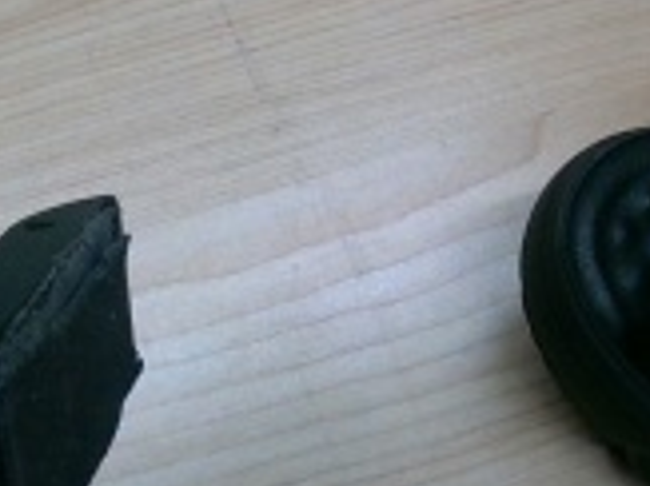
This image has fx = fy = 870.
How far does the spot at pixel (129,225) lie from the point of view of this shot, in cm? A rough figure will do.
It's about 22cm away.
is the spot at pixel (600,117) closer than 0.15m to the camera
no
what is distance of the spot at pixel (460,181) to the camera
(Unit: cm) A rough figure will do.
The depth is 23cm.
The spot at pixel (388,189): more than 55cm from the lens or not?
no
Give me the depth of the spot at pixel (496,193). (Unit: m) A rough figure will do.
About 0.22m from the camera.
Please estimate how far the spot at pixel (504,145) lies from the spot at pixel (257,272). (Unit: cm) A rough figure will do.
My estimate is 8cm.
